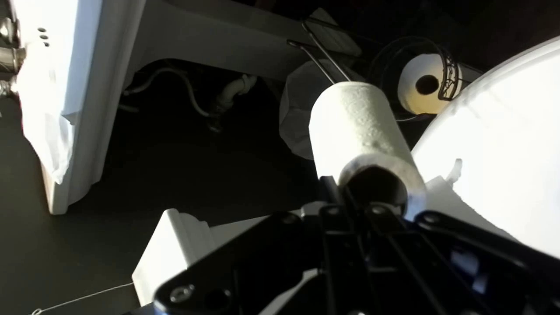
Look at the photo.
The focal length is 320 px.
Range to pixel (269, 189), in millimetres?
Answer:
918 mm
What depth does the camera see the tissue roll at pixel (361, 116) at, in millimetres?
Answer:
176 mm
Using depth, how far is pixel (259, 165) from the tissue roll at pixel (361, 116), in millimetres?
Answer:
799 mm
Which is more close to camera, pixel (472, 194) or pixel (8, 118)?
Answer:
pixel (472, 194)
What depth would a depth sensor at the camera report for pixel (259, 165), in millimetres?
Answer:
966 mm
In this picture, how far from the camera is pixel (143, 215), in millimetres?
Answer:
675 mm
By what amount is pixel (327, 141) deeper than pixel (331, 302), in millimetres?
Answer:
104 mm
